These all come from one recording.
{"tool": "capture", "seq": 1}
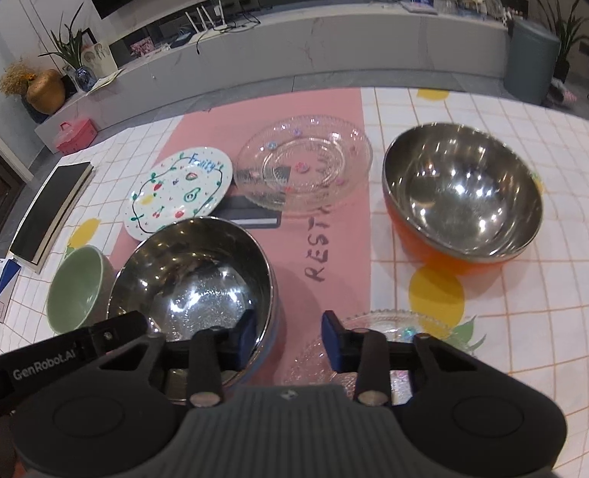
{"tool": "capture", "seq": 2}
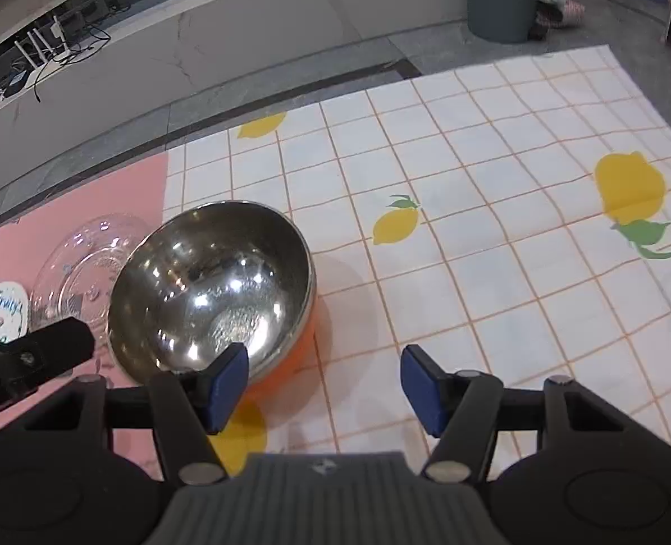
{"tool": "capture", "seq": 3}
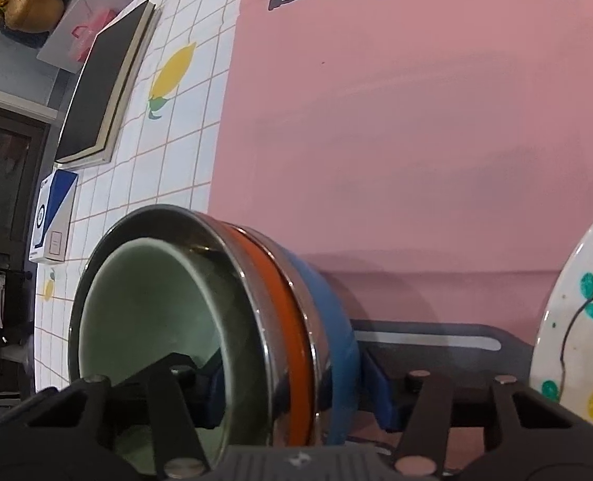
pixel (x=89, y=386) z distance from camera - 80 millimeters
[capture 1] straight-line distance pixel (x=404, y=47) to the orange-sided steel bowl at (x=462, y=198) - 1246 millimeters
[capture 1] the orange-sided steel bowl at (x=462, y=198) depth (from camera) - 203 millimeters
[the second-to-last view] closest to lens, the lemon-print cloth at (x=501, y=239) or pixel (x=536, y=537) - pixel (x=536, y=537)
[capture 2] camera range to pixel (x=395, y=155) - 348 millimeters
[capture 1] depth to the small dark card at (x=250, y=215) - 279 millimeters
